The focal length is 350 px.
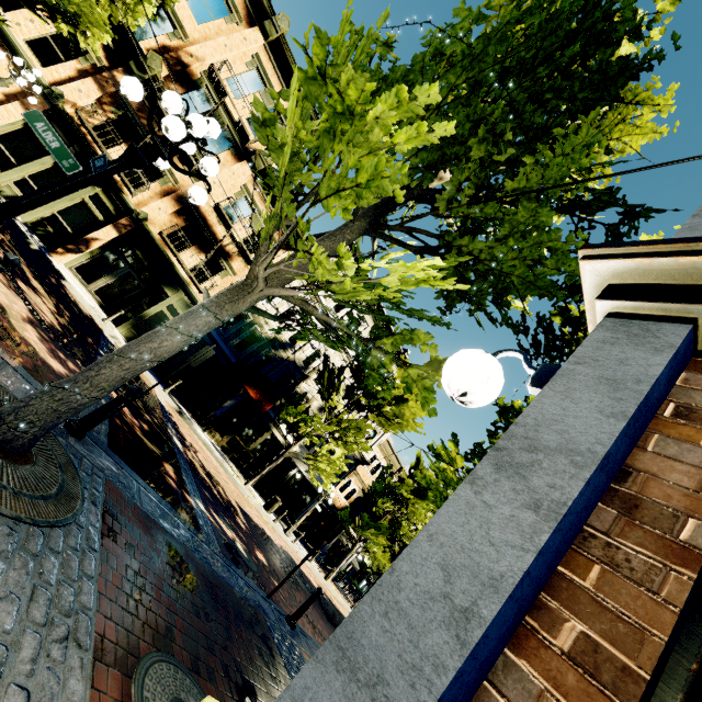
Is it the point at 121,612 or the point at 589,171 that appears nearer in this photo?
the point at 121,612

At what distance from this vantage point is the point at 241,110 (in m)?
18.1

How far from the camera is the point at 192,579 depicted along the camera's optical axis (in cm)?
459

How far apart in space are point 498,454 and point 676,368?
2.52 feet

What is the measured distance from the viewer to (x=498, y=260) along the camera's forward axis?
14.6ft

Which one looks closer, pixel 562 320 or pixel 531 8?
pixel 531 8

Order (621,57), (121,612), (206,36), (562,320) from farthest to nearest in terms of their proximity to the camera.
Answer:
1. (206,36)
2. (562,320)
3. (621,57)
4. (121,612)

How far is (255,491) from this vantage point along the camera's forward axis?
21625 mm

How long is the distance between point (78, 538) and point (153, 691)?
4.46 feet

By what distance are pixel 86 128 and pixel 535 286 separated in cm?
1890

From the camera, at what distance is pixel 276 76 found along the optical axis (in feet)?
61.6

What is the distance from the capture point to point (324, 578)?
21.4m

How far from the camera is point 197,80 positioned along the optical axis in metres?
16.8

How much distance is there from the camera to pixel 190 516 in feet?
22.6

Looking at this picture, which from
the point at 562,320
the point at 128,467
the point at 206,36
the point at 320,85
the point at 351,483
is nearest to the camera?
the point at 320,85

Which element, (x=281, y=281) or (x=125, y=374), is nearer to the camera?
(x=125, y=374)

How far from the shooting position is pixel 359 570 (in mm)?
30734

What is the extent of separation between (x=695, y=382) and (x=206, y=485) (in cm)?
1153

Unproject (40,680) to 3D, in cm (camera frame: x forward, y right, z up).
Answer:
(189, -167, -177)

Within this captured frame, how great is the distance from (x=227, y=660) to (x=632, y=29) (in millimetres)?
8212

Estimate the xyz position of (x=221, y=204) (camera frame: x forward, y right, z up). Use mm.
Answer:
(18375, -6804, 7666)

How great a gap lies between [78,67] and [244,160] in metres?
7.14

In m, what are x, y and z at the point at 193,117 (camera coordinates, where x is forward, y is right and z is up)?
(4.07, -1.82, 2.70)
